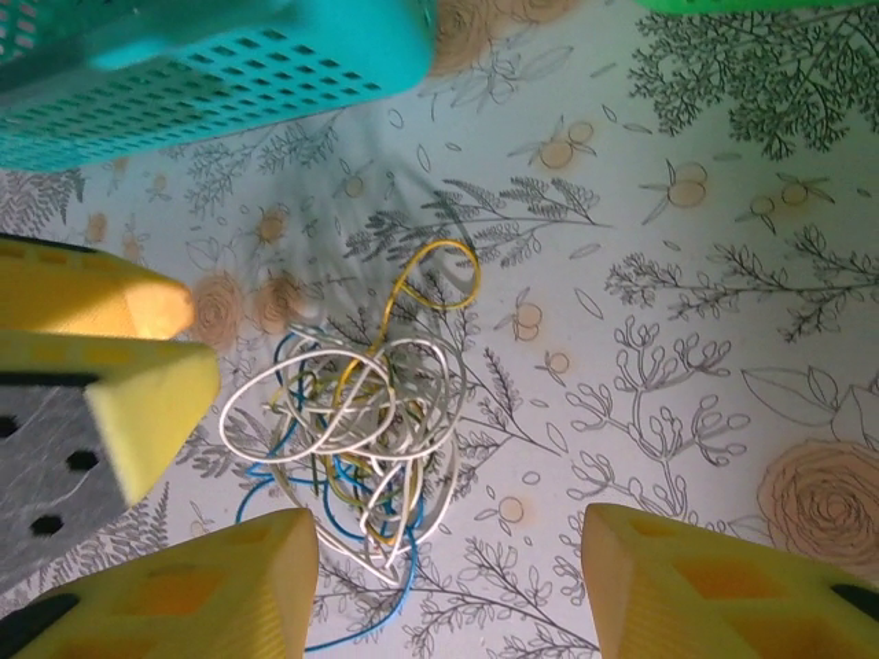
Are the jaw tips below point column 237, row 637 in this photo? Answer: no
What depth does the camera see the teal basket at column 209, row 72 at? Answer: about 0.185 metres
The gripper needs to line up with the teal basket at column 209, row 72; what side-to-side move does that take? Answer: left: 0.082 metres
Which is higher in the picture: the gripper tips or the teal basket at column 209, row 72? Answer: the teal basket at column 209, row 72
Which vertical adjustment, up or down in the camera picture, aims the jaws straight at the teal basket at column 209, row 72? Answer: up
